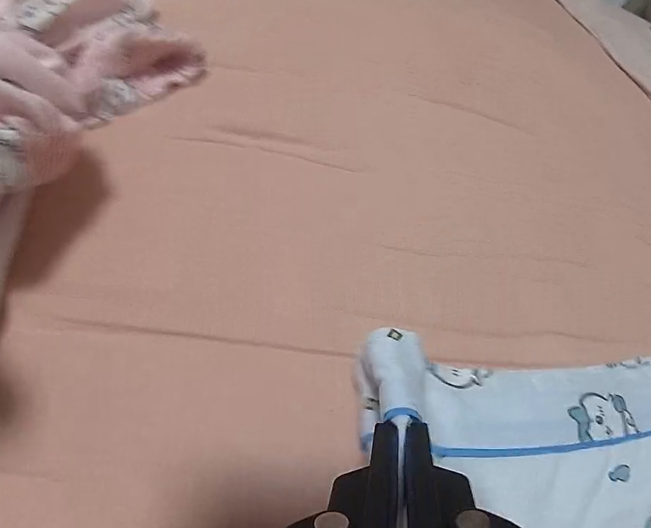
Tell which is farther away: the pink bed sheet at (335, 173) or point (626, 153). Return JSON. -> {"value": "point (626, 153)"}
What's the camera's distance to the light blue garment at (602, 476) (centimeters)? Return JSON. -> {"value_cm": 13.3}
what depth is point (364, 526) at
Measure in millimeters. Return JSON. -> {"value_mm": 71}
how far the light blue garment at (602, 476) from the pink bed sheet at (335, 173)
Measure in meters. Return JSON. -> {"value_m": 0.192}
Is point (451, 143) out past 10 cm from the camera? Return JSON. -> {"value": true}
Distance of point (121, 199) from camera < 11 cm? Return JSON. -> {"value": false}
